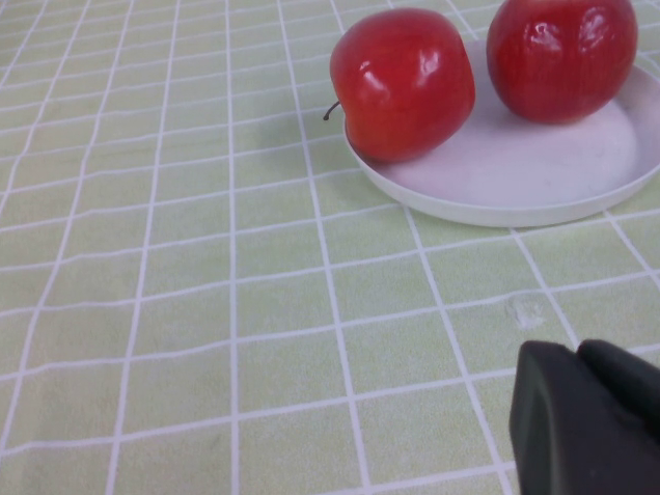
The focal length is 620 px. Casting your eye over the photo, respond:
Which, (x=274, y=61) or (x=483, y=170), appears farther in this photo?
(x=274, y=61)

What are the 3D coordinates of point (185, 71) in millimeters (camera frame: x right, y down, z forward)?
(-114, -139, 498)

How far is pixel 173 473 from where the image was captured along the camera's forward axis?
0.24 meters

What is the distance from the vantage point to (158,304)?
0.31 m

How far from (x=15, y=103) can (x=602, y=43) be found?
1.384 feet

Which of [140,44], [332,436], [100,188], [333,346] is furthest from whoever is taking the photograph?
[140,44]

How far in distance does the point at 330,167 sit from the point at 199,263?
0.10 m

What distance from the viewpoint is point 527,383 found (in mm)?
107

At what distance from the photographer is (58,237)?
0.36 meters

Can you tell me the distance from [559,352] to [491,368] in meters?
0.16

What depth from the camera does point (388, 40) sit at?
0.32 meters

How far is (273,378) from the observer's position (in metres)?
0.27

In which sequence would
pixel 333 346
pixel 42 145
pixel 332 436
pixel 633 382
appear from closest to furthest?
pixel 633 382
pixel 332 436
pixel 333 346
pixel 42 145

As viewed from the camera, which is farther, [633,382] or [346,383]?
[346,383]

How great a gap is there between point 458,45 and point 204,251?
0.17m

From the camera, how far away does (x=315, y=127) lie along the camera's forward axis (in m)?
0.41

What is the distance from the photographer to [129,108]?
0.47 m

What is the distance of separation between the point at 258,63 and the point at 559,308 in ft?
1.03

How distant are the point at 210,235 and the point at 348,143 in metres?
0.09

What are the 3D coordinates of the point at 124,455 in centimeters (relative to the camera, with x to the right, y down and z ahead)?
(-8.2, 8.3, 25.1)

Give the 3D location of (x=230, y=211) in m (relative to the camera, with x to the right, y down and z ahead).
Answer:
(-0.057, -0.021, 0.359)

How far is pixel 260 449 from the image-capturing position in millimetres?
245
